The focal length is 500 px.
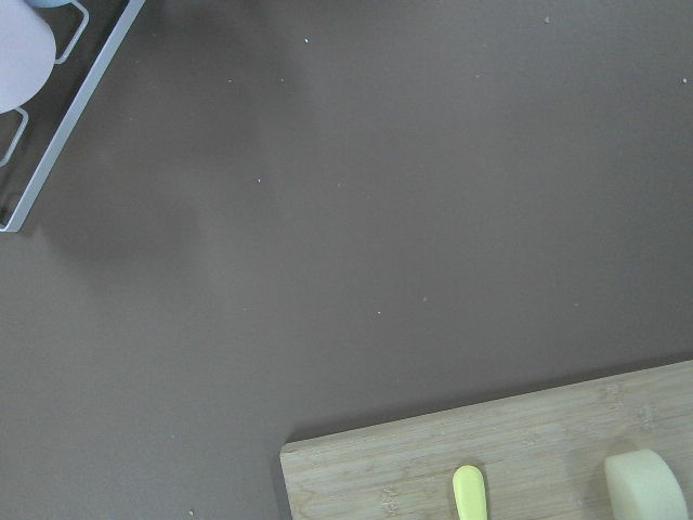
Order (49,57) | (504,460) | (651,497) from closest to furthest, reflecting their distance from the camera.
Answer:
1. (49,57)
2. (651,497)
3. (504,460)

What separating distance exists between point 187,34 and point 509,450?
39.0 cm

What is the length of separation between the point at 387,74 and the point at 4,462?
0.42 m

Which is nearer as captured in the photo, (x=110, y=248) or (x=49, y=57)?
(x=49, y=57)

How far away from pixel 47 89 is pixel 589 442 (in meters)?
0.48

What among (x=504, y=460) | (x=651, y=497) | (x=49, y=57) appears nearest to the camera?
(x=49, y=57)

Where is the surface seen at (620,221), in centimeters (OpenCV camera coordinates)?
(20.7, -3.1, 38.0)

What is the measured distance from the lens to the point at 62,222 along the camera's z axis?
15.07 inches

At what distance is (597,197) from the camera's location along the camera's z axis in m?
0.38

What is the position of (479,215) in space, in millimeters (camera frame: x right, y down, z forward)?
(100, -36, 381)

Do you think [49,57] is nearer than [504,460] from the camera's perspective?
Yes

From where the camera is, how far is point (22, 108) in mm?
367

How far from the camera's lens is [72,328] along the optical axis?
1.257 feet

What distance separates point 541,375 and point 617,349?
0.06m

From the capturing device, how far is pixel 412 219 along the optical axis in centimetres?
38.1

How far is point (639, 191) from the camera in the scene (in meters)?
0.38

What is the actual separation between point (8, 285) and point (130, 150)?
140 millimetres

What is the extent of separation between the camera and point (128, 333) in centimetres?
38.3

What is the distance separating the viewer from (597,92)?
0.38 meters

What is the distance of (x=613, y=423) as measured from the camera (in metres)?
0.36

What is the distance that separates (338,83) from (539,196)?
0.17m

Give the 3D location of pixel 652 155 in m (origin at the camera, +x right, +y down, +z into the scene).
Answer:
(0.231, -0.081, 0.379)
